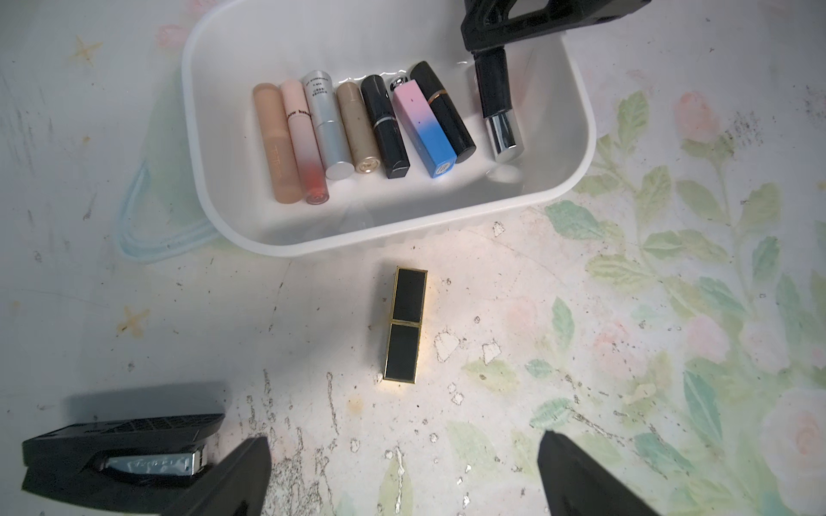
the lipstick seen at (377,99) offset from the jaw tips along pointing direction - 19.9 centimetres
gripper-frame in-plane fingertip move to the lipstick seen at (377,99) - Left: 2.1 centimetres, up: 10.1 centimetres
